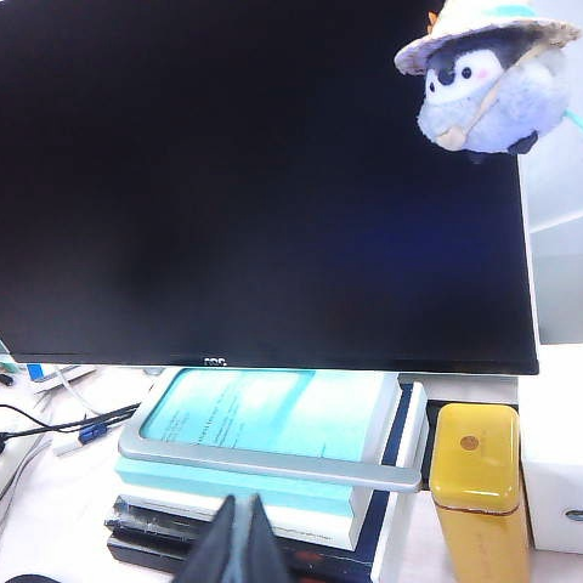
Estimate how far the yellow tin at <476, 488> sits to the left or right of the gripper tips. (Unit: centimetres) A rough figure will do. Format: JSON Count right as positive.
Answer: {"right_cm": 13}
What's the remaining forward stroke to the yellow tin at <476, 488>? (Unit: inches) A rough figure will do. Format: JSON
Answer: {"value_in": 8}
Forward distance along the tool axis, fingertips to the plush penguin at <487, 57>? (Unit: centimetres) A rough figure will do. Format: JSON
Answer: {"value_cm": 17}
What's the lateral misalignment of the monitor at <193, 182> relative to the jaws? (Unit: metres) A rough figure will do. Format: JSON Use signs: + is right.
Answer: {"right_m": -0.06}
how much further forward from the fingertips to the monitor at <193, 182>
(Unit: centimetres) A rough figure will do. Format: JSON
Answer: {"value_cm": 29}
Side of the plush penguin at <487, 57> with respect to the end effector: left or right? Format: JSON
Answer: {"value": "right"}
